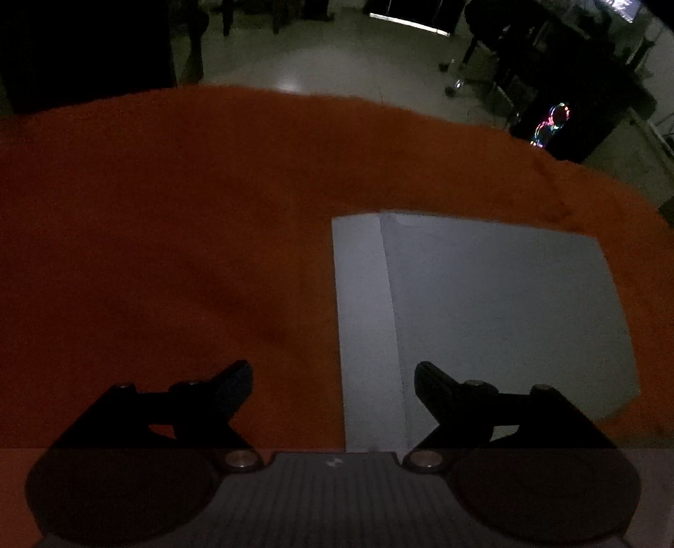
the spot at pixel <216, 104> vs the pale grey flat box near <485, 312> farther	the spot at pixel <216, 104>
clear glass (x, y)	not visible
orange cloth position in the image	<169, 236>
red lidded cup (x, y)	not in this picture
